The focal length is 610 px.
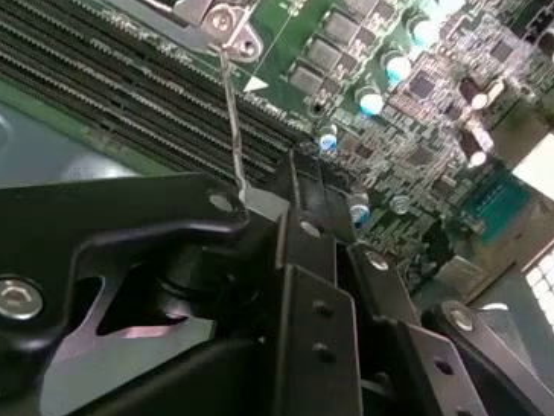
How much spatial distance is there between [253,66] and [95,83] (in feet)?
0.181

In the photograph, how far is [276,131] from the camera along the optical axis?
217 mm

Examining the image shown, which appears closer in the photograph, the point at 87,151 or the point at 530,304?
the point at 530,304

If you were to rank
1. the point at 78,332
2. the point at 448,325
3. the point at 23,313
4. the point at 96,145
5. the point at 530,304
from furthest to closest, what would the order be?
the point at 96,145, the point at 530,304, the point at 448,325, the point at 78,332, the point at 23,313

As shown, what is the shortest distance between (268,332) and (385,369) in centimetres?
2.2

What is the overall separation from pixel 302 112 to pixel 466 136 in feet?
0.197

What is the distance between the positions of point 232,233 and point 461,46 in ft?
0.435

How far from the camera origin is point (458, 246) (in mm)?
229

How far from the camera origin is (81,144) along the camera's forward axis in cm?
22.2

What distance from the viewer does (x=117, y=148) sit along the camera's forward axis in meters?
0.223

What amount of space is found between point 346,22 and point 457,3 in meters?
0.034

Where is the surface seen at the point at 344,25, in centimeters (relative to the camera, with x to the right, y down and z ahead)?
(2.1, -5.8, 19.3)

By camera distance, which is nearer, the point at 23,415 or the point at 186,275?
the point at 23,415

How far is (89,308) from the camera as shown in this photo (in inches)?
3.63

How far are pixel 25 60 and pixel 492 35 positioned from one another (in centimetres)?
15.7

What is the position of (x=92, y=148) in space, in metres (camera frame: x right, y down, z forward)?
(-0.069, -0.022, 0.223)

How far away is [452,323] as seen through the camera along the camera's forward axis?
0.114 metres

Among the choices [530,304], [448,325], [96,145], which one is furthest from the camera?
[96,145]

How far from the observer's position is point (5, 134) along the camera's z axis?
206mm

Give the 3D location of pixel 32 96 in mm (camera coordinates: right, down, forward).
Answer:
(-86, -39, 211)

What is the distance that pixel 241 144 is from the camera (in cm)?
21.8

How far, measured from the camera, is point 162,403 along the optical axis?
71mm

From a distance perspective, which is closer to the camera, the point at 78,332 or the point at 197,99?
the point at 78,332
